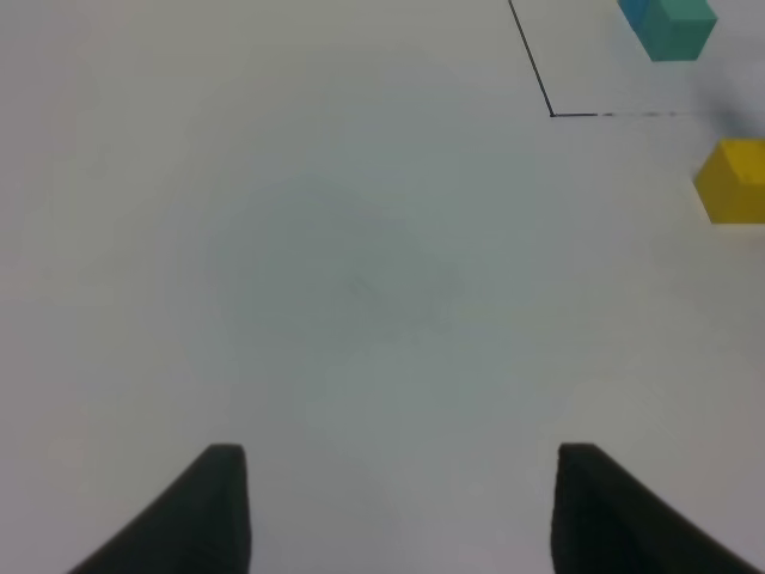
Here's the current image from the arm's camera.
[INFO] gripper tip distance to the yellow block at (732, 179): 0.422 meters
